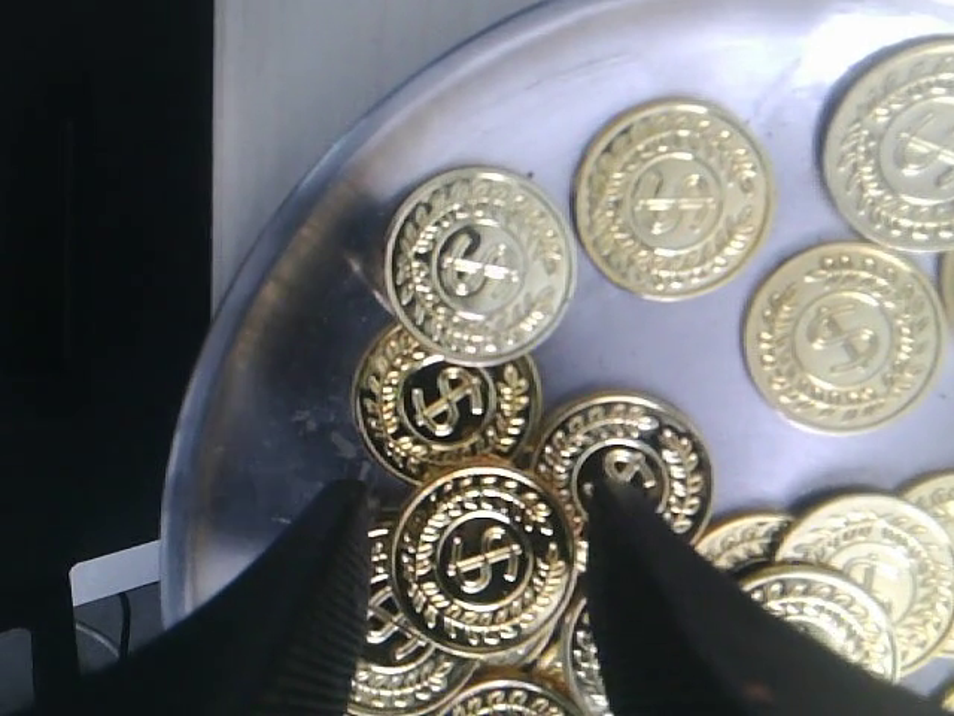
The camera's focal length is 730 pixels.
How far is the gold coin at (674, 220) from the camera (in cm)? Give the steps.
True size ≈ 3.4 cm
Edge pixels: (674, 100), (674, 299)
Apparent size = 299 − 100 = 199 px
Distance from the camera = focal length × true size ÷ apparent size = 730 × 3.4 ÷ 199 = 12.5 cm
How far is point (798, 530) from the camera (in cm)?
13.3
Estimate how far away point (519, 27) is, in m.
0.12
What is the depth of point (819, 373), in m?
0.13
